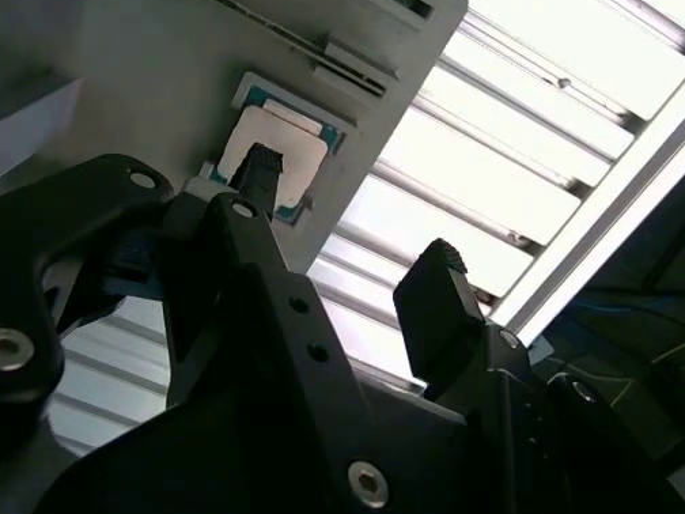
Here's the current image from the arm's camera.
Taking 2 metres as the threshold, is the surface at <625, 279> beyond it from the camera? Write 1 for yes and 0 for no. 0
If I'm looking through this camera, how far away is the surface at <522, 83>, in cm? 26.0 centimetres
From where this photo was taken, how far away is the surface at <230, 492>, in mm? 65 millimetres
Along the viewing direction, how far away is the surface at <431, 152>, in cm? 27.5 centimetres
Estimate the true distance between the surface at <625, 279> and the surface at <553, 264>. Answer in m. 1.123 metres
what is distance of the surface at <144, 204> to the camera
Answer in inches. 4.0 inches
